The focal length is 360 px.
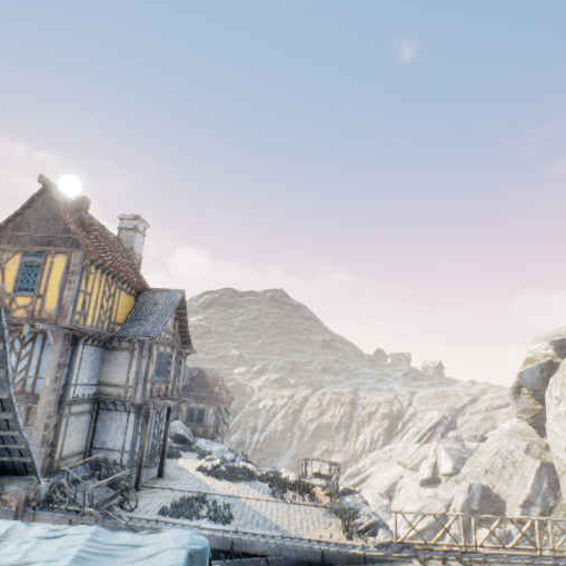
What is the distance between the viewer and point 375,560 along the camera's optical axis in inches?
479

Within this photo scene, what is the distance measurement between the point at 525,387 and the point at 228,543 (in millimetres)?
32122

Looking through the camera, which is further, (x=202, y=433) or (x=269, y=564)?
(x=202, y=433)

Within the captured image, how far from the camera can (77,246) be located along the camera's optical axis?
14.1 m

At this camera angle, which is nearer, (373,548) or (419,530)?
(373,548)

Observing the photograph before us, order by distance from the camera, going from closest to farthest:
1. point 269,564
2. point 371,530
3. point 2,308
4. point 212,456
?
point 2,308 < point 269,564 < point 371,530 < point 212,456

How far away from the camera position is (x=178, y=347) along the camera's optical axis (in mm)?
20670

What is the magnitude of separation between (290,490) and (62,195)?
60.2 ft

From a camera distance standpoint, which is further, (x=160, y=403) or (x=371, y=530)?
(x=160, y=403)

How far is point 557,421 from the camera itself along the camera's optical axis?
2843 centimetres

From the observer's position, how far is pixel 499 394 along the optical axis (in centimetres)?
6765

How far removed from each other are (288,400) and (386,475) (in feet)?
96.2

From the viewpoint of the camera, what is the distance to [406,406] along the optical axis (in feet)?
221

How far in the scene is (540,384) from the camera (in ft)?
108

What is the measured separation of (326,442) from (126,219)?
48015mm

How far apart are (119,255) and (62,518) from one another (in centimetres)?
1200

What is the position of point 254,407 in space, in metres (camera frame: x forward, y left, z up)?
(65.37, 5.64, -23.31)

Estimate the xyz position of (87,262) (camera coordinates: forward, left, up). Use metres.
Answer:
(14.32, 8.22, 0.80)

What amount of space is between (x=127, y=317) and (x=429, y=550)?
16.4m

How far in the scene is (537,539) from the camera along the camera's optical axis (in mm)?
13703

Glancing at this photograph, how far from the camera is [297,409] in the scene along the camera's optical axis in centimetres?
6594

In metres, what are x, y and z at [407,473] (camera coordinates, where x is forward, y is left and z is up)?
(40.41, -13.71, -21.36)

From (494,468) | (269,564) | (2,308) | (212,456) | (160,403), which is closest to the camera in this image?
(2,308)
